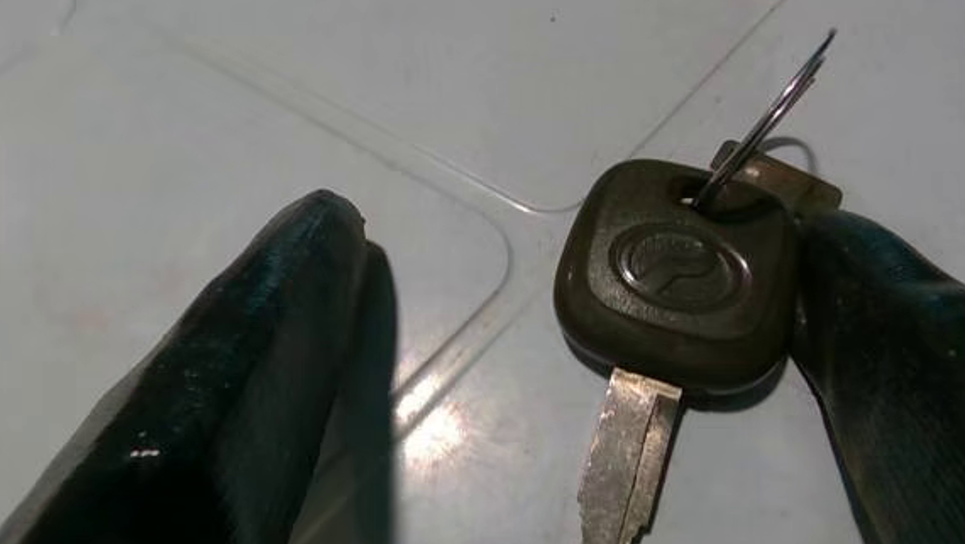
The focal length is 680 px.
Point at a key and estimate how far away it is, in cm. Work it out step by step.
Location: (676, 266)
Edges: (557, 312), (785, 344)
Size in the image = √((785 - 557)² + (344 - 312)²) = 230 px
True size ≈ 3.1 cm
Distance from the camera = focal length × true size / size in the image = 680 × 3.1 / 230 = 9.2 cm
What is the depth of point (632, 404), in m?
0.090
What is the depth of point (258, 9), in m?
0.140
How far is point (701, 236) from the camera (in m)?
0.095
